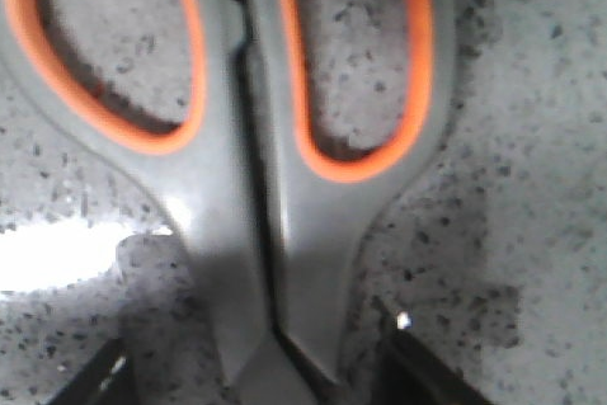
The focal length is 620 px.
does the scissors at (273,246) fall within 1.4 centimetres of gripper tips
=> no
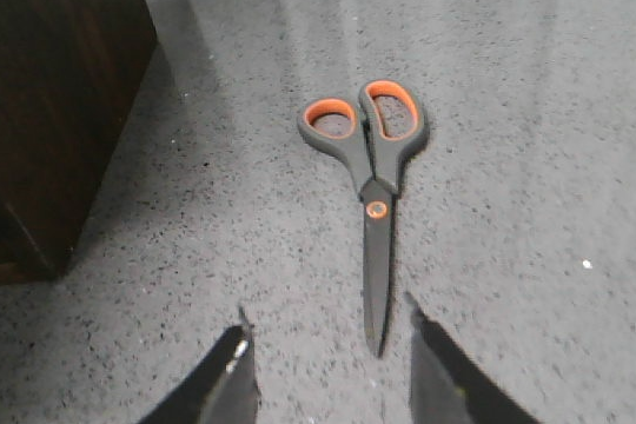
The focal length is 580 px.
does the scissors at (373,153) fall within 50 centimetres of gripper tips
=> yes
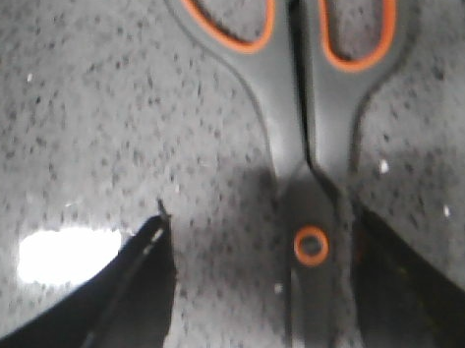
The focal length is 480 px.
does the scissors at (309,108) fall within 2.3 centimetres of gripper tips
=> no
